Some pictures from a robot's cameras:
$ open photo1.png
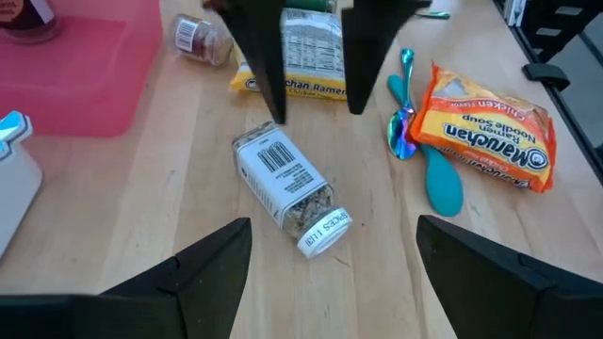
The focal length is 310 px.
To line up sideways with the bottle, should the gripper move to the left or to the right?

left

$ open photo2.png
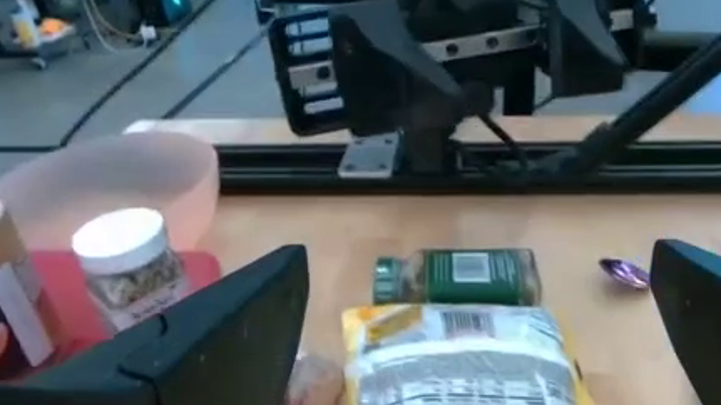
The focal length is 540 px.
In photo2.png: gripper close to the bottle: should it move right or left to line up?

right

